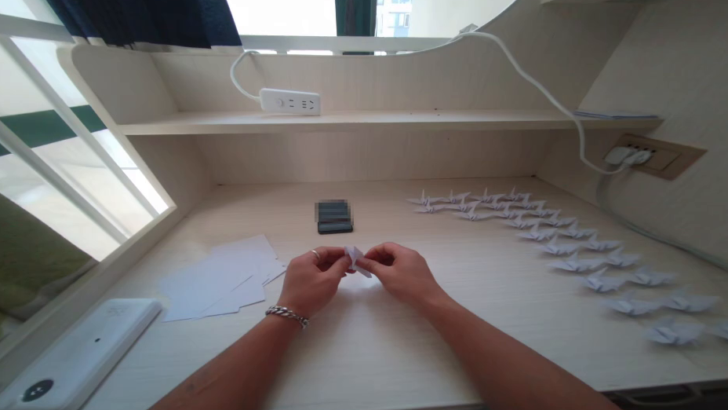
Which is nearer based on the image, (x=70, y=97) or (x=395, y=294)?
(x=395, y=294)

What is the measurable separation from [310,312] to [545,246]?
43.6 cm

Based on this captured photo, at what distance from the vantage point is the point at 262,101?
50.7 cm

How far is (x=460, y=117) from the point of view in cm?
57.1

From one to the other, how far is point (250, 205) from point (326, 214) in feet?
0.656

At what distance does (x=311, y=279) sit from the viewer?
0.890 feet

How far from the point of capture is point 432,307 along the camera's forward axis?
25.5 cm

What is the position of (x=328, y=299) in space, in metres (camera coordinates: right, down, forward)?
(-0.043, 0.151, 0.277)

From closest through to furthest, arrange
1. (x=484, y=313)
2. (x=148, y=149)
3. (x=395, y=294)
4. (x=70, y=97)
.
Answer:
(x=395, y=294)
(x=484, y=313)
(x=70, y=97)
(x=148, y=149)

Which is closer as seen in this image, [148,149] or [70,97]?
[70,97]

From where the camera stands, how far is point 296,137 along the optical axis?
681 millimetres

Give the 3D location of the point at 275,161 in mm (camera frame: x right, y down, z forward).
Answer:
(-244, -153, 702)

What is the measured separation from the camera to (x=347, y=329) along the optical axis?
0.999ft

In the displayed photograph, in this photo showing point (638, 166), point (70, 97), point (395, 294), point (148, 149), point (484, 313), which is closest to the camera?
point (395, 294)

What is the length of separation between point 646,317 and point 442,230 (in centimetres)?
30.9

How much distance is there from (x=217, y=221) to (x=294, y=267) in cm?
34.8

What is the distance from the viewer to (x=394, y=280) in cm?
29.0

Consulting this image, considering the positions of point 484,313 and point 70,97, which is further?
point 70,97

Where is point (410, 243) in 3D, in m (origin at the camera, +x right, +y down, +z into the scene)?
(0.088, 0.101, 0.458)

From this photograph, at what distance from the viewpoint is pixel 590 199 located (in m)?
0.650

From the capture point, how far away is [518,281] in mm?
367

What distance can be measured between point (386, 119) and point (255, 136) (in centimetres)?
35.3

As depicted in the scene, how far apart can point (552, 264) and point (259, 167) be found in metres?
0.724
